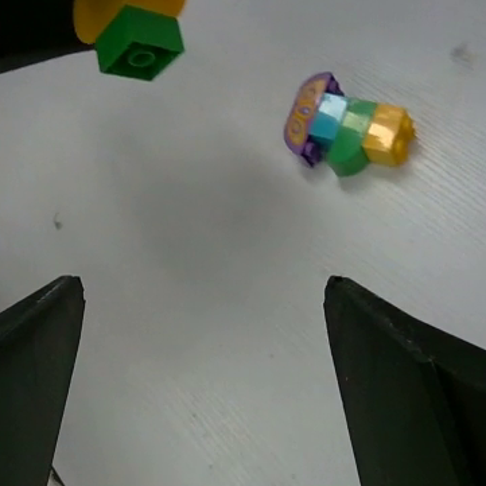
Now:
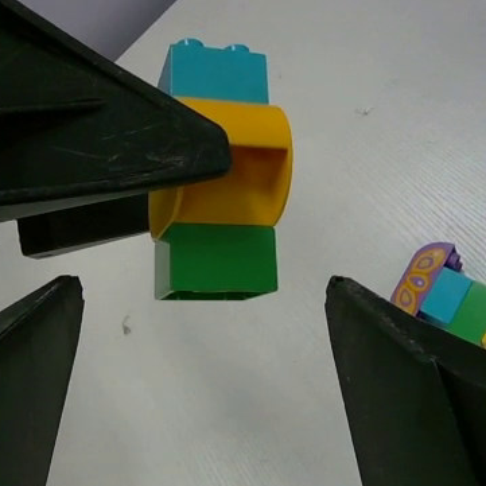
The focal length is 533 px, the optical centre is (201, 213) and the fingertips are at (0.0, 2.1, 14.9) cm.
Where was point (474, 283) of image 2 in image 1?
[351, 102]
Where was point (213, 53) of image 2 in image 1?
out of view
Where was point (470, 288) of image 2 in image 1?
[348, 107]
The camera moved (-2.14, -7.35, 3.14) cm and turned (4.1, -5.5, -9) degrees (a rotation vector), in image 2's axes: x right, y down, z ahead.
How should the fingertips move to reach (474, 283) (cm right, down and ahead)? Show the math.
In image 1: (351, 102)
Lens distortion: small
Without the rotation = (351, 102) rotated by (-4.1, 5.5, 9) degrees = (419, 167)
Disparity in y = 167 - 283 = -116 px
Pixels from centre = 167 - 213 = -46 px
Depth = (focal length * move down - pixels from centre * move ahead) / disparity = (533 * (-7.35) - (-46) * 3.14) / (-116) = (-3917.55 - (-144.44)) / (-116) = -3773.11 / (-116) = 32.5 cm
Right of the camera ~ 16.8 cm
Down from the camera ~ 4.3 cm
Offset = (right, down, depth) - fingertips = (16.8, 4.3, 32.5) - (0.0, 2.1, 14.9) = (16.8, 2.2, 17.6) cm
Would the fingertips close on that exact spot? no
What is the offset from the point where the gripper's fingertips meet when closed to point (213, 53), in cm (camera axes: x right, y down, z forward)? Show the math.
In image 1: out of view, so can't triangulate
Depth ~ 16.5 cm
Right of the camera = (x - centre x) * depth / focal length = (213 - 201) * 16.5 / 533 = 0.4 cm
Down from the camera = (y - centre y) * depth / focal length = (53 - 213) * 16.5 / 533 = -5.0 cm
Offset = (right, down, depth) - fingertips = (0.4, -5.0, 16.5) - (0.0, 2.1, 14.9) = (0.4, -7.1, 1.6) cm
Would the fingertips close on that exact spot? no
